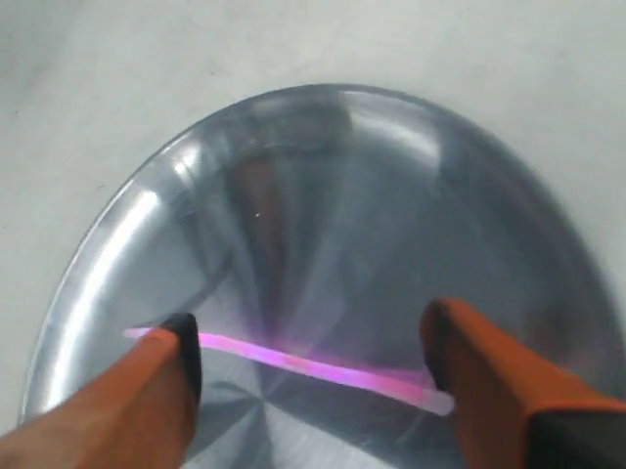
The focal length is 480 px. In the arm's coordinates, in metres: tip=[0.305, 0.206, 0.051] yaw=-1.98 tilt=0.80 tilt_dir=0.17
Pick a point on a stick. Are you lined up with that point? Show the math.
Stick: pixel (323, 367)
Going straight down, the gripper lands at: (385, 351)
Gap right in the picture ≈ -0.023 m
Gap up in the picture ≈ -0.005 m
Picture right, in the arm's axes = (cos(yaw), sin(yaw)) = (cos(-1.98), sin(-1.98)) = (-0.398, -0.917)
Picture up, in the arm's axes = (-sin(yaw), cos(yaw)) = (0.917, -0.398)
Move = gap right × picture right + gap up × picture up = -0.023 × (-0.398, -0.917) + (-0.005) × (0.917, -0.398) = (0.005, 0.023) m
New position = tip + move = (0.305, 0.206) + (0.005, 0.023) = (0.310, 0.229) m
Length of the move = √(0.005² + 0.023²) = 0.024 m
Lined up (within 0.02 m)? 0.024 ≥ 0.02, so no
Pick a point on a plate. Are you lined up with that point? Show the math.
Plate: pixel (391, 176)
Going straight down, the gripper lands at: (385, 351)
Gap right in the picture ≈ 0.005 m
Gap up in the picture ≈ 0.061 m
Picture right, in the arm's axes = (cos(yaw), sin(yaw)) = (cos(-1.98), sin(-1.98)) = (-0.398, -0.917)
Picture up, in the arm's axes = (-sin(yaw), cos(yaw)) = (0.917, -0.398)
Move = gap right × picture right + gap up × picture up = 0.005 × (-0.398, -0.917) + 0.061 × (0.917, -0.398) = (0.054, -0.029) m
New position = tip + move = (0.305, 0.206) + (0.054, -0.029) = (0.359, 0.177) m
Length of the move = √(0.054² + (-0.029)²) = 0.061 m
Lined up (within 0.02 m)? 0.061 ≥ 0.02, so no
